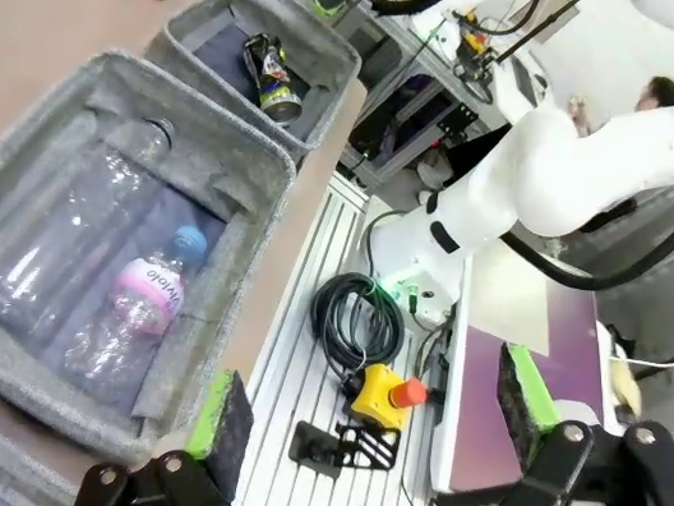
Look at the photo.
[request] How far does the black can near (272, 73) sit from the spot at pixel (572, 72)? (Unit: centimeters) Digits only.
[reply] 301.2
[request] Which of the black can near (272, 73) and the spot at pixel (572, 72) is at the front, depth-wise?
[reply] black can near (272, 73)
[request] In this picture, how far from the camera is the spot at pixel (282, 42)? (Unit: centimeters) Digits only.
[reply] 65.7
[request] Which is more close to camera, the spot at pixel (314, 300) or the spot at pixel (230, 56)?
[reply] spot at pixel (230, 56)
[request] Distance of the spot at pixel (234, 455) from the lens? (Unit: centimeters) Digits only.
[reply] 11.8
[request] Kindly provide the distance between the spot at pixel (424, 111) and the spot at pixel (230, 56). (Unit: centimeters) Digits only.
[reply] 157.1
